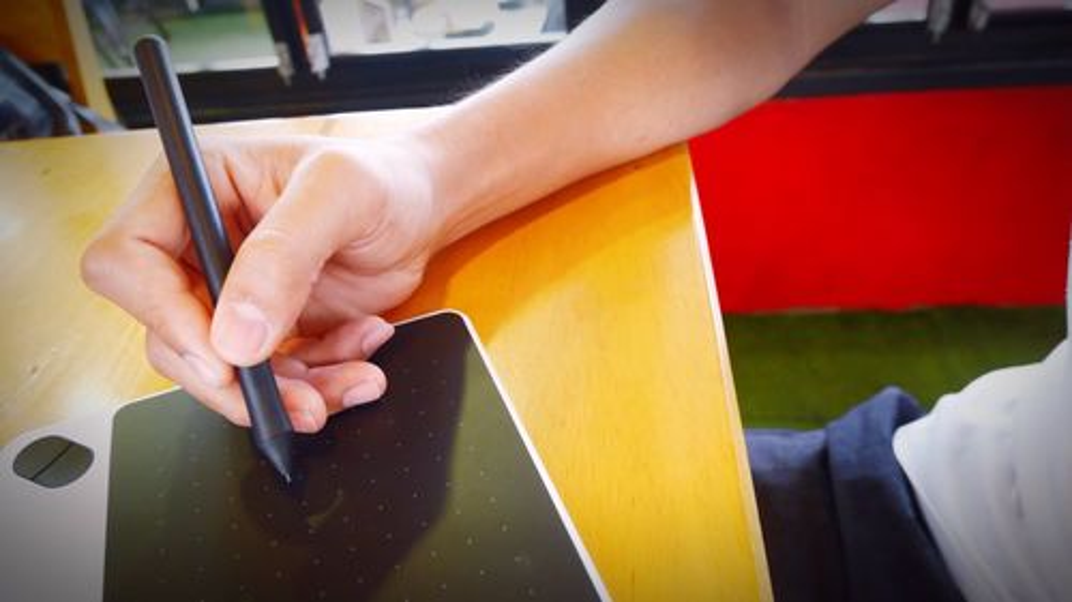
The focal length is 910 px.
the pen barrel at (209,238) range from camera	27.2 cm
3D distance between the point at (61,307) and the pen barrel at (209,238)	12.1 cm
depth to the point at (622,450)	26.8 cm
